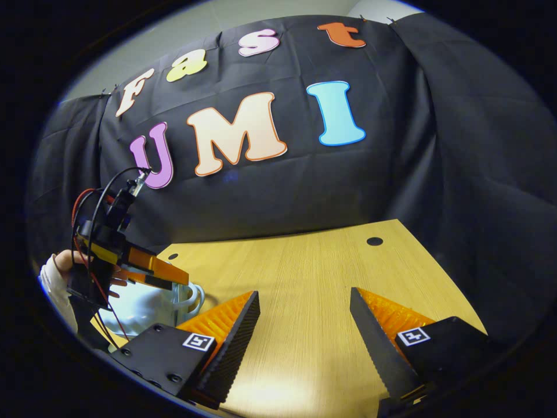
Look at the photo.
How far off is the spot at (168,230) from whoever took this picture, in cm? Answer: Roughly 78.2 centimetres
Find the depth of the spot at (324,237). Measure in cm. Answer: Roughly 63.4 centimetres
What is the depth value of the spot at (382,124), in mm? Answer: Roughly 518 millimetres
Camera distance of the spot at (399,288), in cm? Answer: Roughly 32.2 centimetres
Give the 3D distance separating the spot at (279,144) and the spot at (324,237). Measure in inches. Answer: Roughly 15.6 inches
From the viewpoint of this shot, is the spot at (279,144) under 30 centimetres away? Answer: No
